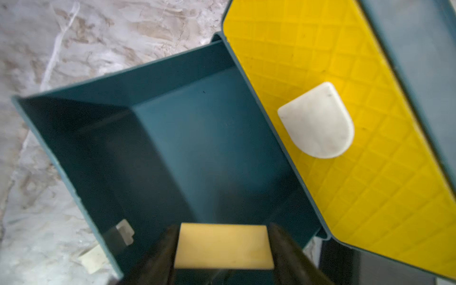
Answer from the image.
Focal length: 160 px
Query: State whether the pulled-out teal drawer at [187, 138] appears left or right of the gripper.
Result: left
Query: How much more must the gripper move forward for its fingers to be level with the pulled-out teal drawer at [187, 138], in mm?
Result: 92 mm
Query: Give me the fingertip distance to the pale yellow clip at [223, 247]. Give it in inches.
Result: 0.7 in
